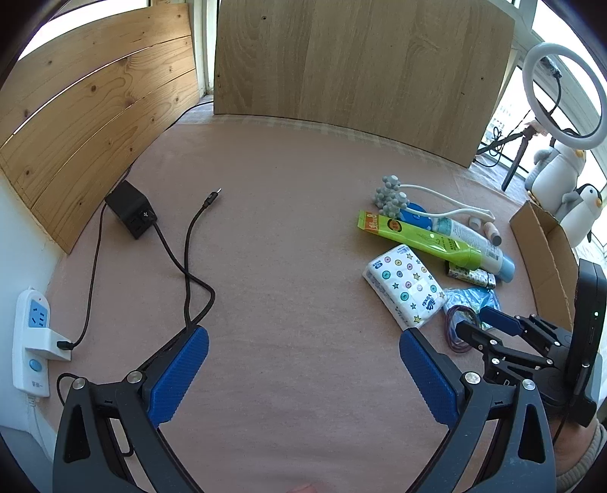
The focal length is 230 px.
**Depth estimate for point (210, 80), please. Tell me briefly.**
I'd estimate 16.6 in.

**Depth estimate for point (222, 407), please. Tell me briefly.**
I'd estimate 5.9 in.

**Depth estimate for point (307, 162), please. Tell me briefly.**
I'd estimate 12.3 in.

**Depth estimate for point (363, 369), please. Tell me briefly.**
I'd estimate 7.1 in.

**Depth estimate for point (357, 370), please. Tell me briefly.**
I'd estimate 7.0 in.

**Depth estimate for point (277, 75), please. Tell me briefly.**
I'd estimate 12.7 in.

